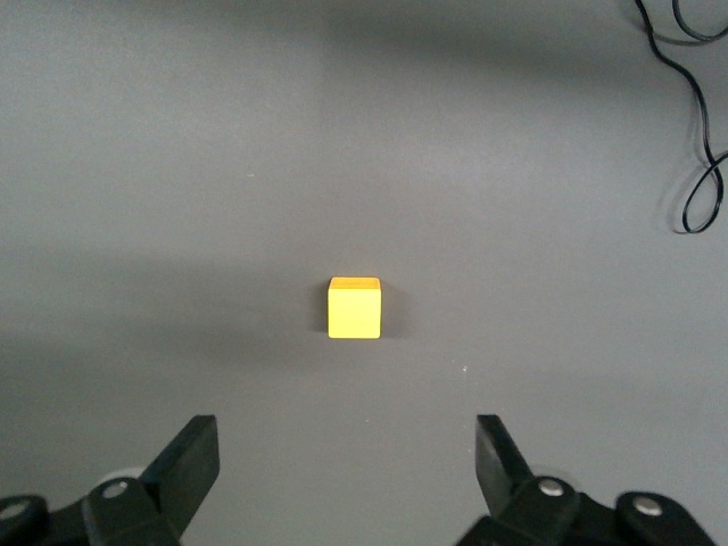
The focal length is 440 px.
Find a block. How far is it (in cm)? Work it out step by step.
Position in the image: (355, 296)
Edges: (328, 308), (380, 308)
Apparent size = 380 − 328 = 52 px
True size ≈ 5.0 cm
Distance = focal length × true size ÷ apparent size = 440 × 5.0 ÷ 52 = 42.3 cm
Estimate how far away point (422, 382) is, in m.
0.49
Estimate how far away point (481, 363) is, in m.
0.49
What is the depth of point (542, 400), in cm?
50.3
